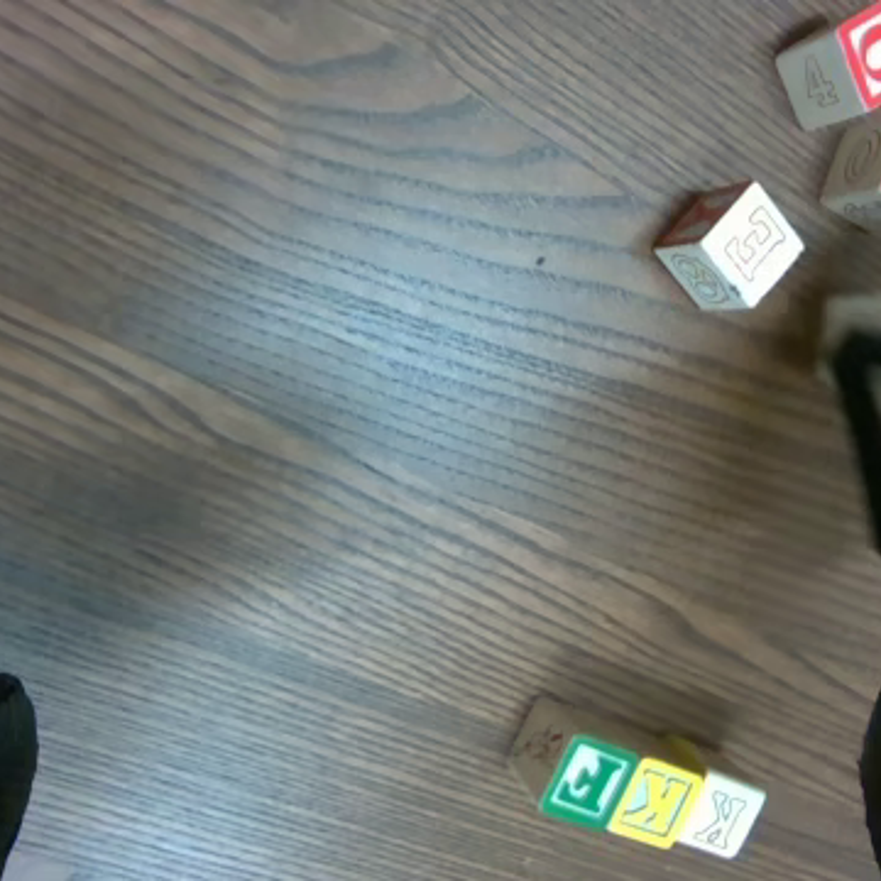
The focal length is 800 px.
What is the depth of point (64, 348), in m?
0.233
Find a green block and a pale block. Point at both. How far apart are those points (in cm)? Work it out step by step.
Green block: at (595, 767), depth ≈ 27.1 cm
Pale block: at (732, 245), depth ≈ 25.8 cm
Gap in the image plane ≈ 18.0 cm
Depth gap = 27.1 - 25.8 = 1.3 cm
Distance = sqrt(gap in the image plane^2 + depth gap^2) = sqrt(18.0^2 + 1.3^2) = 18.0 cm
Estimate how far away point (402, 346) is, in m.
0.262
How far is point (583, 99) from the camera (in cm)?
26.8
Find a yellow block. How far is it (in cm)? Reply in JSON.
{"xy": [661, 794], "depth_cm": 28.1}
